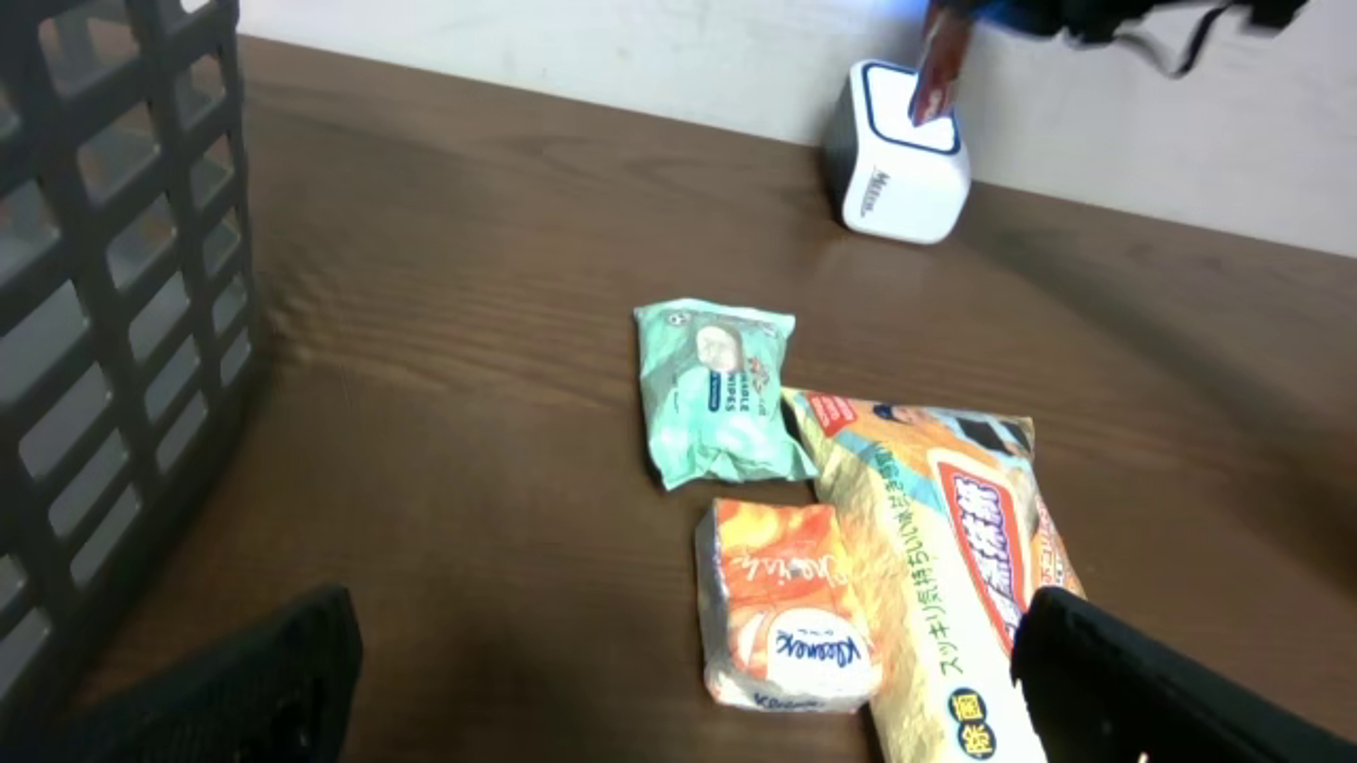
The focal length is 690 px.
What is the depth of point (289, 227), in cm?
35.7
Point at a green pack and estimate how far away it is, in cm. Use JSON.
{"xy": [713, 348], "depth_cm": 31.7}
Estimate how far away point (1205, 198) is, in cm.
64.9
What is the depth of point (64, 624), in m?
0.172
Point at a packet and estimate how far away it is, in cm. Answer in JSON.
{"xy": [925, 480], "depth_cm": 25.9}
